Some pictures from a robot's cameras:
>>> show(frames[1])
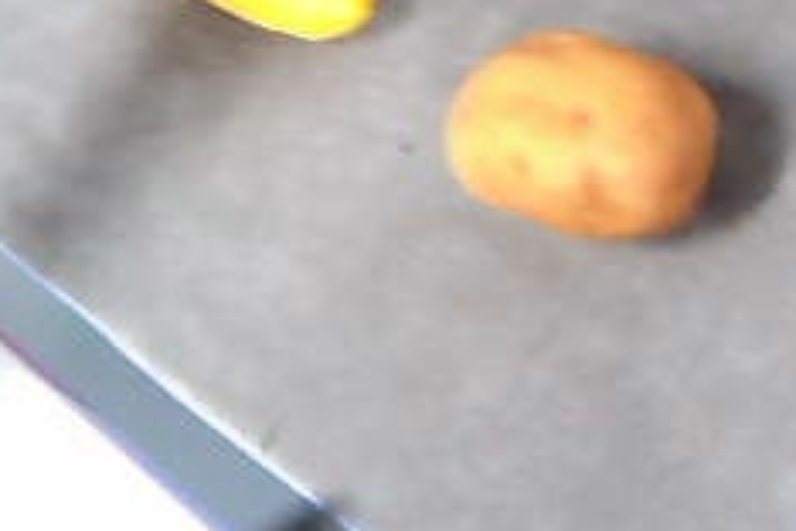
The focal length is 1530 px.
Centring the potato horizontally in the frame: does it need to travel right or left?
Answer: left
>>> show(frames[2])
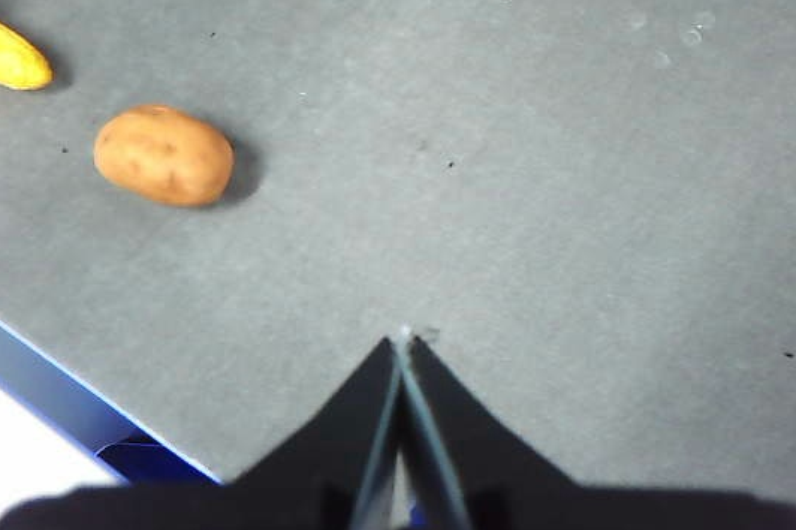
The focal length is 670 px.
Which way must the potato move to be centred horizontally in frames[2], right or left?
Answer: right
